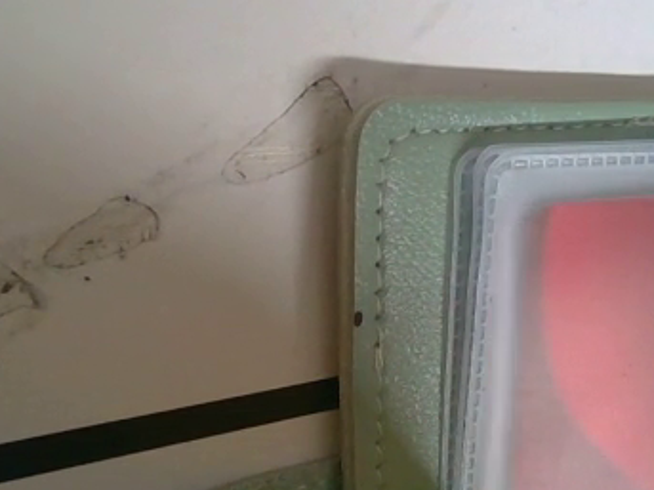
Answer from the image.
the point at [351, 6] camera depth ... 7.8 centimeters
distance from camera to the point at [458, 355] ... 8.5 centimeters
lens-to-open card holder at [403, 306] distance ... 8.2 centimeters
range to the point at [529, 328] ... 8.7 centimeters
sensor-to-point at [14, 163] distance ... 6.9 centimeters
